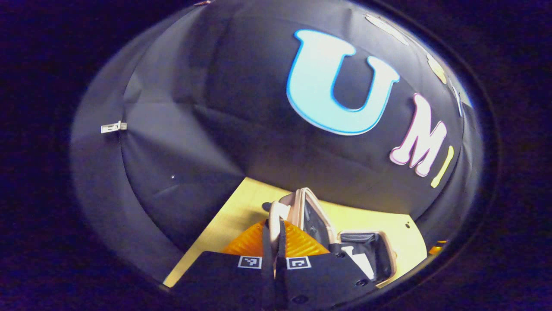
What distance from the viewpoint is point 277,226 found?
112 millimetres

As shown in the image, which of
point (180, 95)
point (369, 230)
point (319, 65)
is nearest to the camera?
point (319, 65)

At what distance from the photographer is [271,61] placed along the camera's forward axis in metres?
0.258

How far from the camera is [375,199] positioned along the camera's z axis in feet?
1.602

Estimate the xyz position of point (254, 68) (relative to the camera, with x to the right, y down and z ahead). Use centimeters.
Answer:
(-6.1, -25.4, 27.3)

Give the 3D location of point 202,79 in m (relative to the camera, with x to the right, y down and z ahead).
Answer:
(-0.216, -0.253, 0.290)

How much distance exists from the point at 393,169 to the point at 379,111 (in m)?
0.258

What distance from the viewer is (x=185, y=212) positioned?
1.374ft

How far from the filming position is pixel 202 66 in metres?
0.264

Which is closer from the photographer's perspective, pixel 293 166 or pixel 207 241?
pixel 207 241

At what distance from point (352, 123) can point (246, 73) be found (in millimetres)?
304

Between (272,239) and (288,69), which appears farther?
(288,69)

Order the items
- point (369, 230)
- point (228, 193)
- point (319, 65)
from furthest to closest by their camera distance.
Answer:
point (228, 193) > point (369, 230) > point (319, 65)

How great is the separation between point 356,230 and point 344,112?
1.401ft

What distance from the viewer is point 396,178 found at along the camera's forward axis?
400 millimetres

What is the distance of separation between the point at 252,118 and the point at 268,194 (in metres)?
0.332

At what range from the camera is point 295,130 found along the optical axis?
1.181 feet

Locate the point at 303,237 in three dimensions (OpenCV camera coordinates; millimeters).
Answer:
(20, 73, 96)

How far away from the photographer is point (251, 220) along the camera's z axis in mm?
393

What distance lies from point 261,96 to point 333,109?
0.592 ft

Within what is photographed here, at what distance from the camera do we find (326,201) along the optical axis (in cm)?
56.1

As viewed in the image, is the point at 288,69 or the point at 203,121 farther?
the point at 203,121

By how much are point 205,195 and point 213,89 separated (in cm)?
45.4
